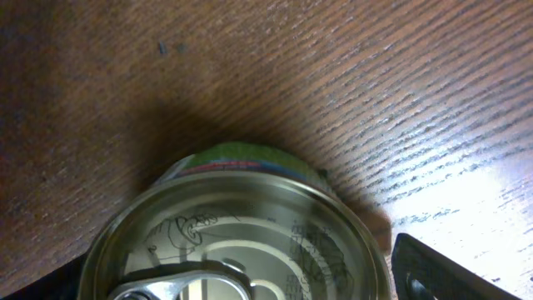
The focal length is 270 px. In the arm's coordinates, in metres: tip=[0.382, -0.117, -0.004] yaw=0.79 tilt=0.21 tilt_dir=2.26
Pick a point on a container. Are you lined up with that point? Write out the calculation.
Container: at (239, 230)
Going straight down, the gripper lands at: (263, 248)
Error right in the image ≈ -0.006 m
Error up in the image ≈ 0.019 m
Image right, in the arm's axes = (cos(yaw), sin(yaw)) = (cos(0.79), sin(0.79)) = (0.704, 0.710)
Image up, in the arm's axes = (-sin(yaw), cos(yaw)) = (-0.710, 0.704)
Move = error right · image right + error up · image up = -0.006 · (0.704, 0.710) + 0.019 · (-0.710, 0.704) = (-0.018, 0.009) m
Goal = tip + move = (0.382, -0.117) + (-0.018, 0.009) = (0.364, -0.108) m
Length of the move = √((-0.018)² + 0.009²) = 0.02012 m
Lined up (within 0.02 m)? 0.02012 ≥ 0.02, so no
